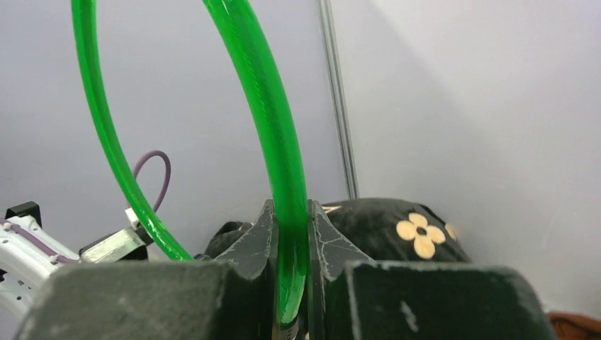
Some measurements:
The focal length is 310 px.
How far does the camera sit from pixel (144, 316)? 31 mm
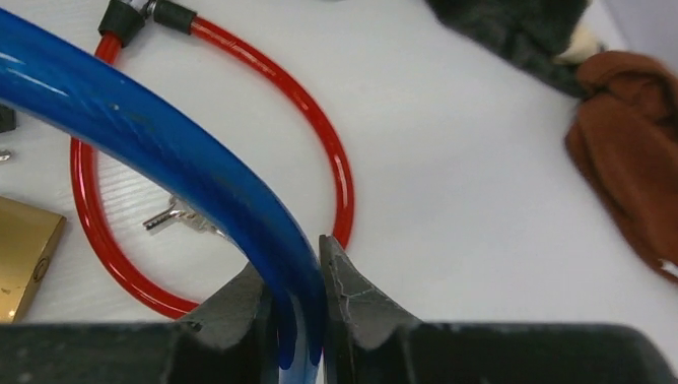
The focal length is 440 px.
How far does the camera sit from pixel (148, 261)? 255 mm
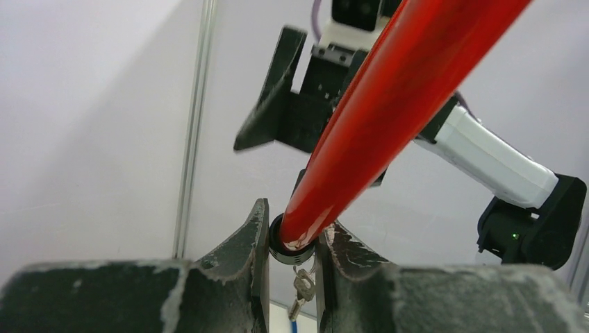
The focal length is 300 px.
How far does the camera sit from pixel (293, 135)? 277 mm
